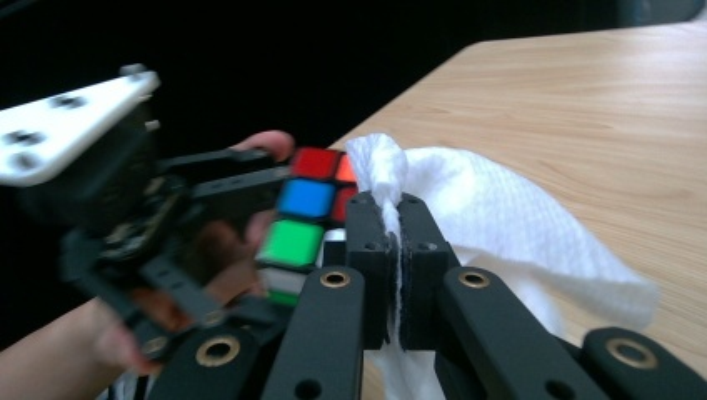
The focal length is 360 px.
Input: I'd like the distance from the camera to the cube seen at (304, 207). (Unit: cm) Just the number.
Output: 12.6
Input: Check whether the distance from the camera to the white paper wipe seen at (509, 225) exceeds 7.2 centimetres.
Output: yep
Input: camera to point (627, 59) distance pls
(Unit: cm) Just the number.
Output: 36.1
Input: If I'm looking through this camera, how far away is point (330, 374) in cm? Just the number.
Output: 4.8
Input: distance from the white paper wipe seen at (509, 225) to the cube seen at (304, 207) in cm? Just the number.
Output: 8.0
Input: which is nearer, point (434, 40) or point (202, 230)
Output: point (202, 230)
